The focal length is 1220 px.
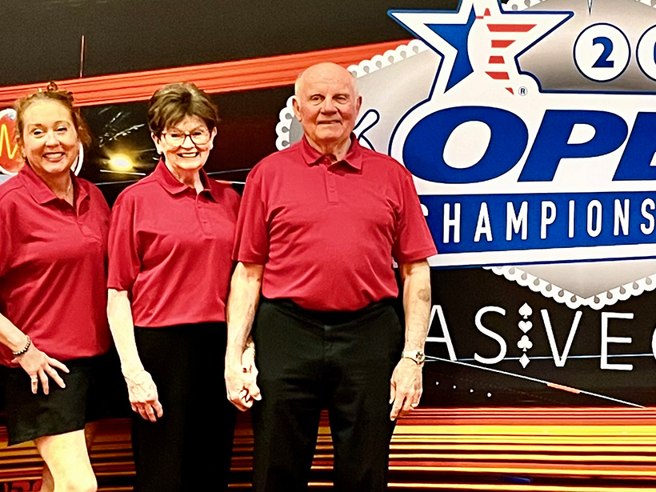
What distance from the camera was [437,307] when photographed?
404 cm

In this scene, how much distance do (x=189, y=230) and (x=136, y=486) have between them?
2.65ft

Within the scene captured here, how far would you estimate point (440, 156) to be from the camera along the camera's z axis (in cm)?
405

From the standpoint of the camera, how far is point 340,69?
146 inches

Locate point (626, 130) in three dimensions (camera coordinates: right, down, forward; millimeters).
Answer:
(963, -375, 3871)

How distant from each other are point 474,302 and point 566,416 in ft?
1.59

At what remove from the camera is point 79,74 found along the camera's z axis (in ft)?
14.4

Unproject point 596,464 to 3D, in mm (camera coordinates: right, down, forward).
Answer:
(867, 706, 3845)

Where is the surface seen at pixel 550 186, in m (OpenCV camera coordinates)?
(0.73, -0.19, 3.94)

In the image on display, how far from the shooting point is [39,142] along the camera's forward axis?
3.69 meters

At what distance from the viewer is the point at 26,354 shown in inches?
144

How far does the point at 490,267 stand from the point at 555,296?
23 centimetres

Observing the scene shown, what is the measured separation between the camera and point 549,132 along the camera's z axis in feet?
13.0

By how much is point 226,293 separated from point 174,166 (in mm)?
428

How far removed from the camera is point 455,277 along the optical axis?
4.04m

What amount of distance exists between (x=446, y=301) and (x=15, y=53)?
1750 mm

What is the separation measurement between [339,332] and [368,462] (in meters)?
0.40

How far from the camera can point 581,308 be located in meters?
3.91
